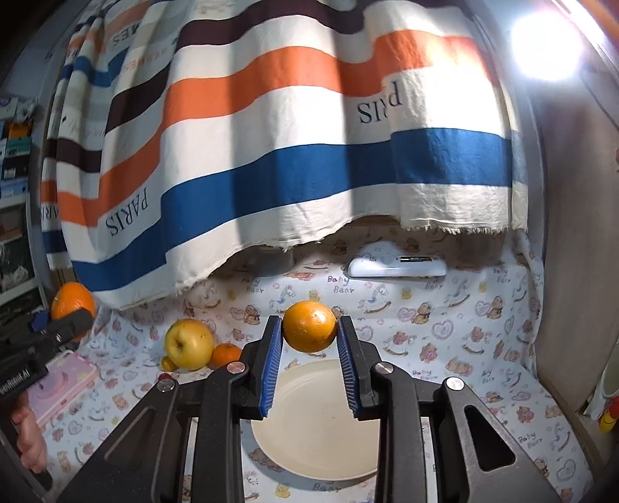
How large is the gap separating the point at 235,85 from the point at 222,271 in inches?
11.51

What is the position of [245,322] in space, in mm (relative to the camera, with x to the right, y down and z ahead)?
(-106, 100, 372)

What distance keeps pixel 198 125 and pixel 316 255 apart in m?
0.285

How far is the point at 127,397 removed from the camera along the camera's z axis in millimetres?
252

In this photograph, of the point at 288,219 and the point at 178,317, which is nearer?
the point at 288,219

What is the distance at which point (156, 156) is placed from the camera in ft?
0.907

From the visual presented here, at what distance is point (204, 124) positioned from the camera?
237 mm

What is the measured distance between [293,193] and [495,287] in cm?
33.2

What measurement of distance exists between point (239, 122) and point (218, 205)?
0.112 m

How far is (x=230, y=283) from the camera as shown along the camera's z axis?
359 millimetres

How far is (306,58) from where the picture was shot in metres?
0.213

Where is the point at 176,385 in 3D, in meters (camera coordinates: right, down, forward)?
(-0.045, 0.042, 0.063)

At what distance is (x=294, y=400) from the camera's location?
0.903ft

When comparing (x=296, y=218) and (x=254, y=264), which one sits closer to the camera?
(x=296, y=218)

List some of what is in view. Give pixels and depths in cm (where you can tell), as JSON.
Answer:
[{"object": "bright lamp", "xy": [547, 44]}, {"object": "yellow apple", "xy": [190, 344], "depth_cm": 31.8}, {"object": "striped cloth", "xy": [270, 154], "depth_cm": 24.5}, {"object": "tiny orange fruit", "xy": [168, 363], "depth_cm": 32.8}, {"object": "small orange", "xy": [309, 326], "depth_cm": 11.2}, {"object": "bear-print cloth", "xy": [464, 348], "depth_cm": 29.7}]

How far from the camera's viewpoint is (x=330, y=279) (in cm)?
33.4

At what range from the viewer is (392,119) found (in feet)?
0.776

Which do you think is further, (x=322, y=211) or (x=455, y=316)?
(x=455, y=316)
